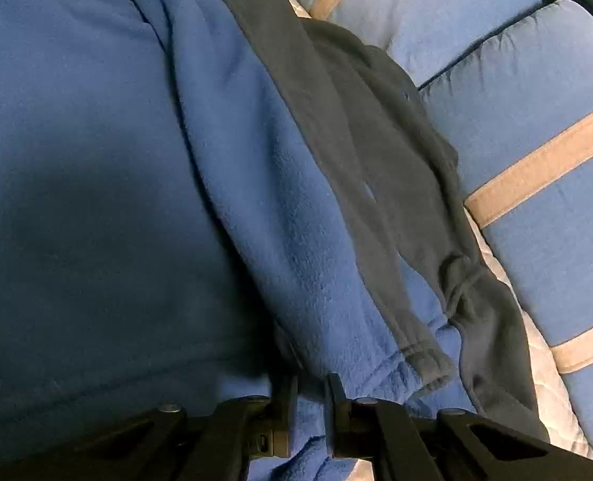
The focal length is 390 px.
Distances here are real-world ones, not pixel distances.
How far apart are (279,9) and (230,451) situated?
434 mm

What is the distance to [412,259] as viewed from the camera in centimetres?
32.2

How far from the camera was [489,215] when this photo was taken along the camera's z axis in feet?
1.411

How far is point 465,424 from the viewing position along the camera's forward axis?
7.4 centimetres

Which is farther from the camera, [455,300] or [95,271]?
[455,300]

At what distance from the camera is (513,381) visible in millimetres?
284

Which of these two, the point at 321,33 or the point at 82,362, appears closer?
the point at 82,362

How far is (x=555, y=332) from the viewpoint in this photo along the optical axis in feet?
1.267

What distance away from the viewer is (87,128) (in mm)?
202

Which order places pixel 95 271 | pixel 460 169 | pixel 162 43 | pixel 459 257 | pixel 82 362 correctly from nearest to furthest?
1. pixel 82 362
2. pixel 95 271
3. pixel 162 43
4. pixel 459 257
5. pixel 460 169

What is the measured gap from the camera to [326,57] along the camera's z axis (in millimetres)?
387

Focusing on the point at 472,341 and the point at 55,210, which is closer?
the point at 55,210

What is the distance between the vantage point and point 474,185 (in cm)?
43.7

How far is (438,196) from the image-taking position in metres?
0.376

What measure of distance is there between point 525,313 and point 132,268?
0.412 metres

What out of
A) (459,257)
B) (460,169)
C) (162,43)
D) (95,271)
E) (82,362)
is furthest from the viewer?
(460,169)

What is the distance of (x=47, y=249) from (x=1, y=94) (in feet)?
0.386

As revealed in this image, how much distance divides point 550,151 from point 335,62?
25.7 centimetres

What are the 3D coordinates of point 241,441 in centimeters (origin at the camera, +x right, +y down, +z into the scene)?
(-1.1, 4.0, 7.2)

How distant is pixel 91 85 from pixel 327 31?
29.0cm

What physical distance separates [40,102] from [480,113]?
441mm

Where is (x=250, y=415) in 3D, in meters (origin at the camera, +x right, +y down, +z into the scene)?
(-0.011, 0.042, 0.088)

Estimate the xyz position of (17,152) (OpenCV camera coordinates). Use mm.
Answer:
(-149, -52, 170)
